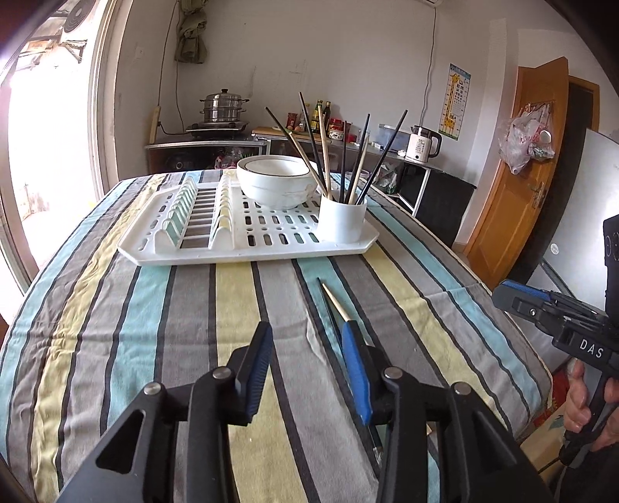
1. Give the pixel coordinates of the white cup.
(342, 221)
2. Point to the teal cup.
Not found
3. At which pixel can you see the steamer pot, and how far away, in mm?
(223, 106), 1094 mm
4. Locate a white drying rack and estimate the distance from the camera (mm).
(248, 248), 306 mm
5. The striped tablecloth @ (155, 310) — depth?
Roughly 207 mm
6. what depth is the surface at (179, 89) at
Roughly 1168 mm
